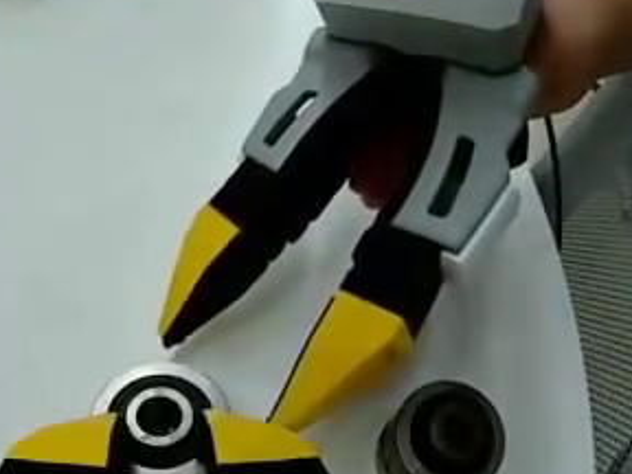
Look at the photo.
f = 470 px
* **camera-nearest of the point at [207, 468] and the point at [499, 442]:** point at [207, 468]
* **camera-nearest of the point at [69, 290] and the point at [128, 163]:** point at [69, 290]
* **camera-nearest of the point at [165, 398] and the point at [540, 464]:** point at [165, 398]
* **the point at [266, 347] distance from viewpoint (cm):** 16.8
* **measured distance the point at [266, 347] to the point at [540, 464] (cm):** 12.0
